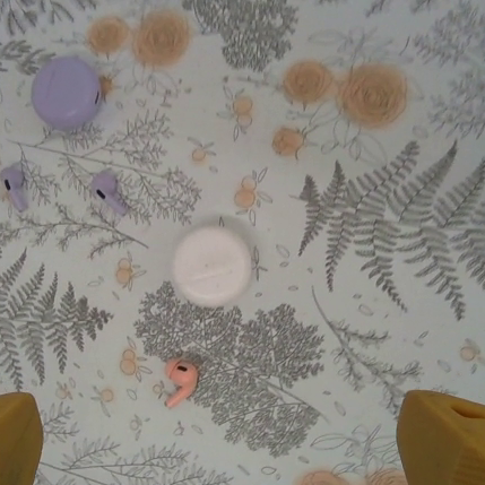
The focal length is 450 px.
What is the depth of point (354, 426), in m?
0.257
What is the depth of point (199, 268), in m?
0.266
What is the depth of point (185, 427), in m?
0.280
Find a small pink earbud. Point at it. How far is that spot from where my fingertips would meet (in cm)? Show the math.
Where the fingertips would meet: at (219, 414), depth ~ 9.4 cm
Small pink earbud: at (181, 380), depth ~ 27.1 cm
Forward = object depth - fingertip depth = 27.1 - 9.4 = 17.7 cm
Right of the fingertips ~ -2.2 cm
Down from the fingertips ~ 4.4 cm
Distance = sqrt(forward**2 + right**2 + down**2) = sqrt(17.7**2 + (-2.2)**2 + 4.4**2) = 18.4 cm
